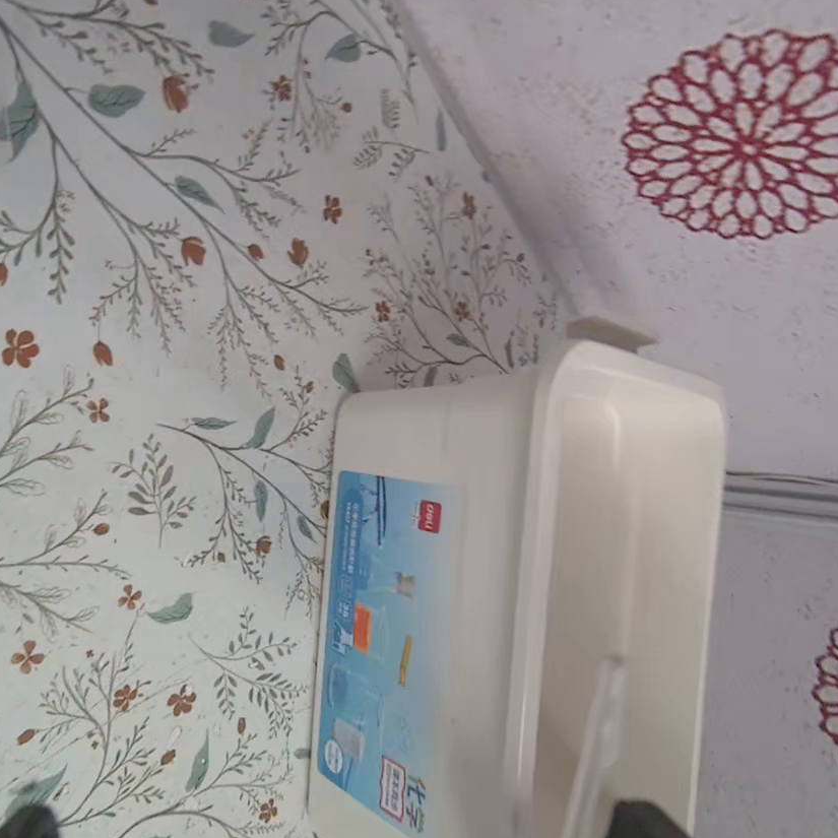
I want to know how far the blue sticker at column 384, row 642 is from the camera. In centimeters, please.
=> approximately 39.4 cm
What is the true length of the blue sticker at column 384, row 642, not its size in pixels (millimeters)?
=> approximately 180 mm
